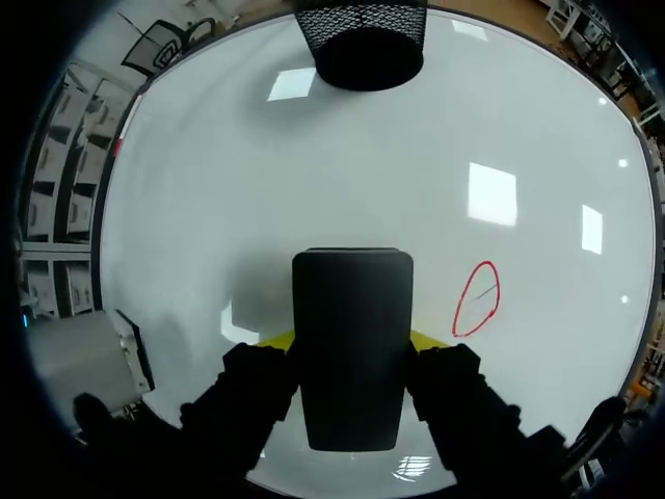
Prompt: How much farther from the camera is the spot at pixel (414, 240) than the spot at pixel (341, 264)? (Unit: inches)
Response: Approx. 1.1 inches

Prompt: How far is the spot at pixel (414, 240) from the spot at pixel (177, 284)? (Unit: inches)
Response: Approx. 7.5 inches

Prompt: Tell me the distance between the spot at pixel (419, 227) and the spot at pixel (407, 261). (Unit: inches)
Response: Approx. 1.4 inches

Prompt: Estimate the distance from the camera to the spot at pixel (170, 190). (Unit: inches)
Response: Approx. 5.9 inches

